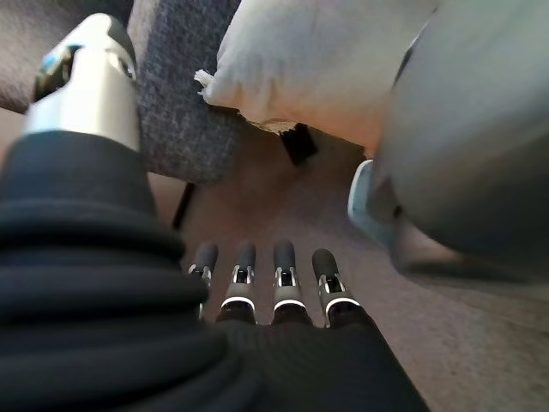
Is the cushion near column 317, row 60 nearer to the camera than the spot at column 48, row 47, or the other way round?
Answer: the cushion near column 317, row 60
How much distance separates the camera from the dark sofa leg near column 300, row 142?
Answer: 60.0 centimeters
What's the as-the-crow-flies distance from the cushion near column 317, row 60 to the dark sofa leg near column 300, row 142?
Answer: 34.0 centimeters
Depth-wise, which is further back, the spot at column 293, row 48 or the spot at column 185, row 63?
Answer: the spot at column 185, row 63
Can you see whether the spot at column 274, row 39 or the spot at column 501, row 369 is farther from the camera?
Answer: the spot at column 501, row 369
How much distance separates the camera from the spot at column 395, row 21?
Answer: 23.9 centimeters
